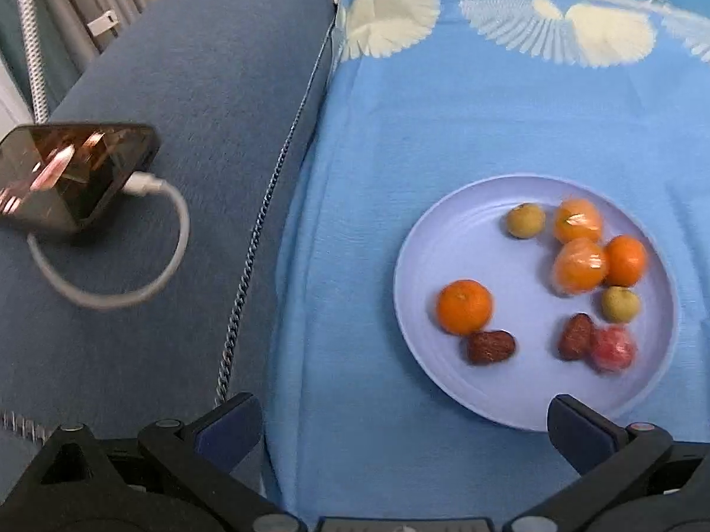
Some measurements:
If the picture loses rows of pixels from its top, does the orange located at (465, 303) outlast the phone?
yes
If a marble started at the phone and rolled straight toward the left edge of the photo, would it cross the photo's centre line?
no
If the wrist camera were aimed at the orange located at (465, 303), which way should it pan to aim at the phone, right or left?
left
